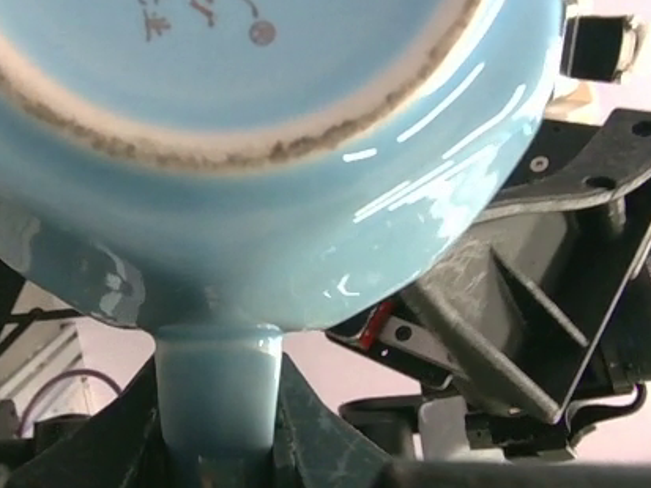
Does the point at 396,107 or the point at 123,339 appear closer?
the point at 396,107

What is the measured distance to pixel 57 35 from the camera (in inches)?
2.07

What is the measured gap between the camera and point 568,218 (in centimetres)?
20.7

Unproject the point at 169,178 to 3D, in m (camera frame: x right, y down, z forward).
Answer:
(-0.013, -0.005, 0.055)

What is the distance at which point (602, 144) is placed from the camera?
0.217m

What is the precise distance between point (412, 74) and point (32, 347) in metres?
0.764

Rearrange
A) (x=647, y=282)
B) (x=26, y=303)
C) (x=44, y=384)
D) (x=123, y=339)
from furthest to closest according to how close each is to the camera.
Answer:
(x=123, y=339)
(x=44, y=384)
(x=26, y=303)
(x=647, y=282)

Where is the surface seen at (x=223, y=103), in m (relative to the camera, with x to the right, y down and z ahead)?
(-0.008, -0.011, 0.055)

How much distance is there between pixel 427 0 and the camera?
59 millimetres

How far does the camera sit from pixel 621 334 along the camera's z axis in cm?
28.3

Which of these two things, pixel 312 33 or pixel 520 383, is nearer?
pixel 312 33

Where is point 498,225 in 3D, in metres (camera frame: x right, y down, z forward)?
(0.043, -0.004, 0.179)

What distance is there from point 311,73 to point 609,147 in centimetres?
17.9

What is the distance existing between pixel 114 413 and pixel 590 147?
0.561 ft

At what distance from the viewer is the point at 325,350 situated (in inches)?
33.41

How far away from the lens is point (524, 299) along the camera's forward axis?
0.634 ft

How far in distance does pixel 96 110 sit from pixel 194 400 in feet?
0.158

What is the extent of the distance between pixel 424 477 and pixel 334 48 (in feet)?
0.119

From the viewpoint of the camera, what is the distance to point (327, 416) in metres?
0.096

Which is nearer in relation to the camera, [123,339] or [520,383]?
[520,383]

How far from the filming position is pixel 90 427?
88 mm

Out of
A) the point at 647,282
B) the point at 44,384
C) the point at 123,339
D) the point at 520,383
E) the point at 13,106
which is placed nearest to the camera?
the point at 13,106
